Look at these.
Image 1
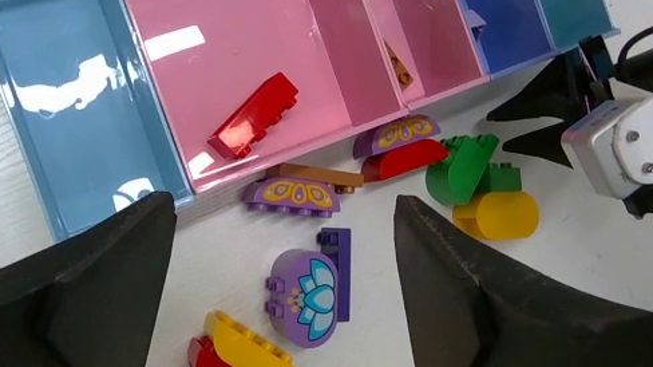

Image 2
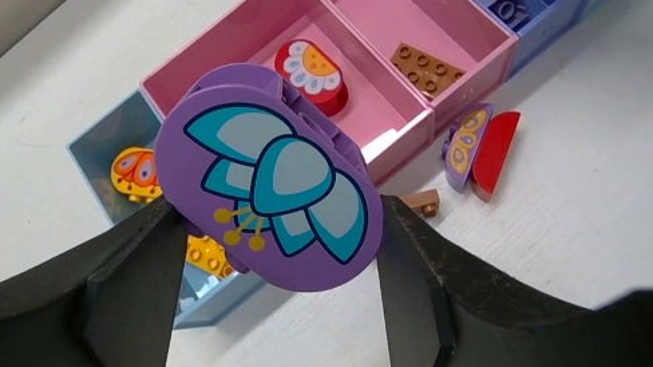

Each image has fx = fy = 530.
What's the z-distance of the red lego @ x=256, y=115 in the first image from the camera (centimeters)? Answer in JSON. {"value_cm": 35.2}
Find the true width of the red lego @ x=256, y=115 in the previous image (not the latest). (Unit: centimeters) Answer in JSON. {"value_cm": 2.4}
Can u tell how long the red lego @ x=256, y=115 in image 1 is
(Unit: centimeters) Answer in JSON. {"value_cm": 6.8}
